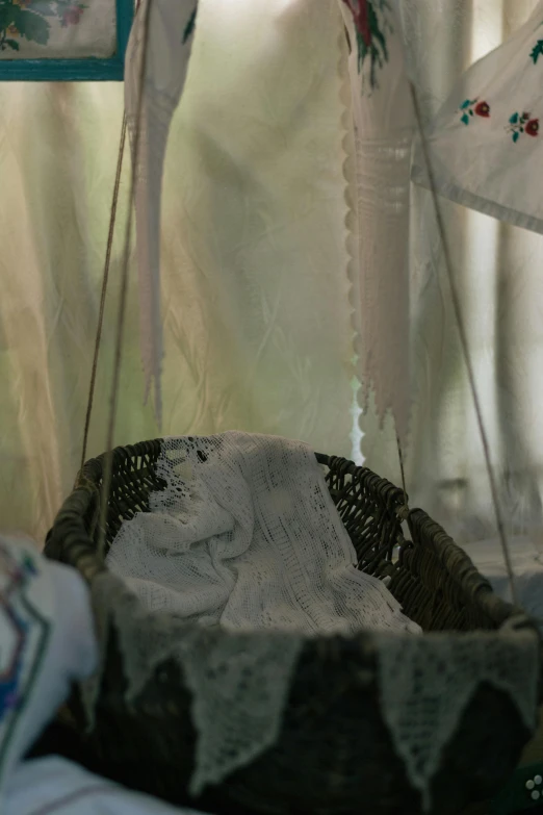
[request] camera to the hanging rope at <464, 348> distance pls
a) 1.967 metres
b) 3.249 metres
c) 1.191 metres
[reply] a
